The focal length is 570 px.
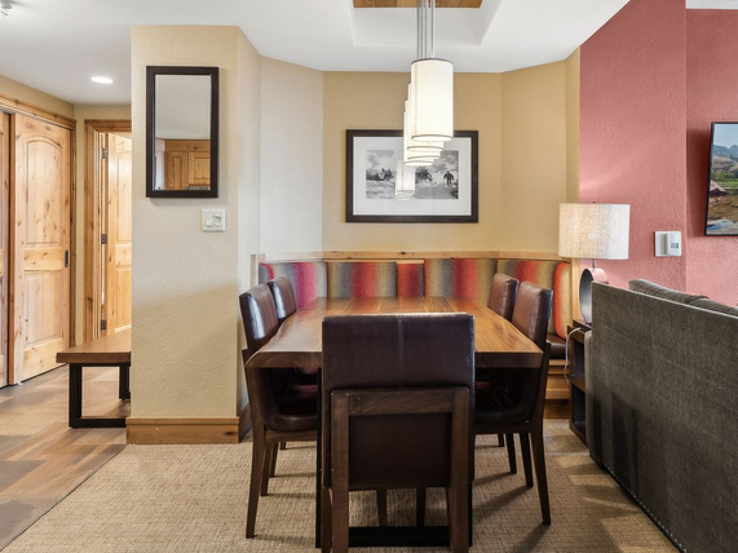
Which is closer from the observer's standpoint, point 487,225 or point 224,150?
point 224,150

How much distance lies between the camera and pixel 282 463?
118 inches

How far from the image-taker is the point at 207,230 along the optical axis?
327cm

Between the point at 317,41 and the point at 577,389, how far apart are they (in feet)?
8.51

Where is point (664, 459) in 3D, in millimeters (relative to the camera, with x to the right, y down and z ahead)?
(1083, 658, 2054)

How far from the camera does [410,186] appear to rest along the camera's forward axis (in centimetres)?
402

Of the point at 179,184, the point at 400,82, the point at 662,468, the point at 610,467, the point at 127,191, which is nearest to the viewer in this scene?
the point at 662,468

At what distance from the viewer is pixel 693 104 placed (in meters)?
3.55

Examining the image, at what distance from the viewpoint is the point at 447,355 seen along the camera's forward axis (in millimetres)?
1627

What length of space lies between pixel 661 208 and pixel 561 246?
70 cm

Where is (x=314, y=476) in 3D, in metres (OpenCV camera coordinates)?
(-0.25, 0.95, 2.84)

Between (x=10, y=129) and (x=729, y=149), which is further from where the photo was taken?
(x=10, y=129)

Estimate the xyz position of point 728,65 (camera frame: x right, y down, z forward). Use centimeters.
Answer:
(240, -141, 351)

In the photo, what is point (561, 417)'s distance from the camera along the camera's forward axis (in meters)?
3.52

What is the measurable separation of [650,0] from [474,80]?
4.10ft

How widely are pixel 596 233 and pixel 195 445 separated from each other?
251 centimetres

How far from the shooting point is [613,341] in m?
2.47

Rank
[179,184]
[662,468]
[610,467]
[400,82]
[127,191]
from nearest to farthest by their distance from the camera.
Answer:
[662,468]
[610,467]
[179,184]
[400,82]
[127,191]

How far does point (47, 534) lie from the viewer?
2.38 m

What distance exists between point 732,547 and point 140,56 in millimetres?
3470

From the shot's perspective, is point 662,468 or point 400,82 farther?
point 400,82

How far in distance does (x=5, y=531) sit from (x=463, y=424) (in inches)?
76.4

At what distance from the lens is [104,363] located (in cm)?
357
